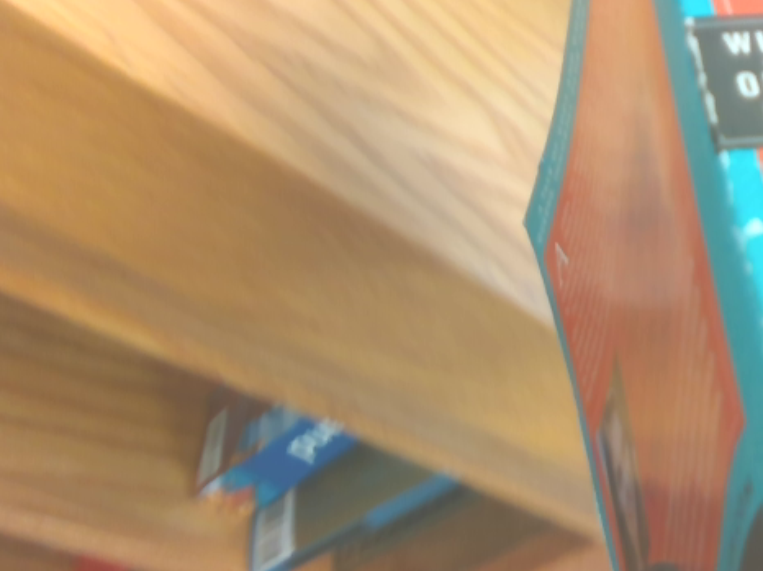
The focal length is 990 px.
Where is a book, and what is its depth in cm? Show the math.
Pixel: (372, 488)
Edge pixels: (324, 469), (358, 538)
Apparent span = sqrt((358 - 324)**2 + (538 - 469)**2) = 77 px
True span ~ 4.3 cm
Depth = focal length * true span / apparent span = 990 * 4.3 / 77 = 55.3 cm
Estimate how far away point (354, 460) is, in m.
0.54
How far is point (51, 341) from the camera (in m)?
0.55
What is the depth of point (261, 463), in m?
0.55
